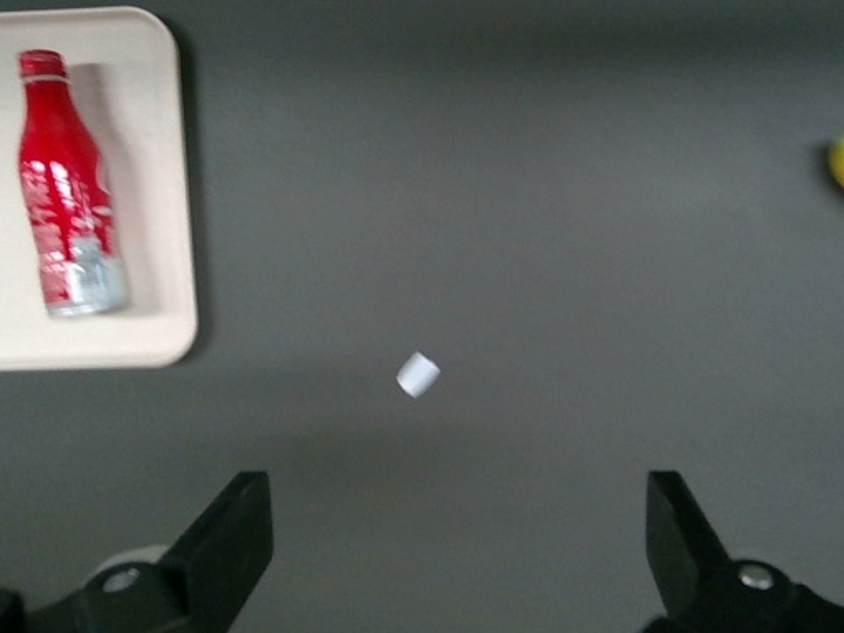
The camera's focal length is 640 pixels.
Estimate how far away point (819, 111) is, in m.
0.477
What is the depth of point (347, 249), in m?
0.485
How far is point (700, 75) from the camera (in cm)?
47.6
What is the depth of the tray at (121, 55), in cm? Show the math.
Real size ≈ 27.1 cm
Opposite edges: (67, 10), (76, 366)
Size in the image = sqrt((76 - 67)^2 + (366 - 10)^2) = 356 px
Distance from the camera = focal length * real size / size in the image = 640 * 27.1 / 356 = 48.7 cm
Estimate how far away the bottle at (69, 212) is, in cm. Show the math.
Real size ≈ 18.8 cm
Opposite edges: (38, 50), (89, 312)
Size in the image = sqrt((89 - 38)^2 + (312 - 50)^2) = 267 px
Distance from the camera = focal length * real size / size in the image = 640 * 18.8 / 267 = 45.1 cm
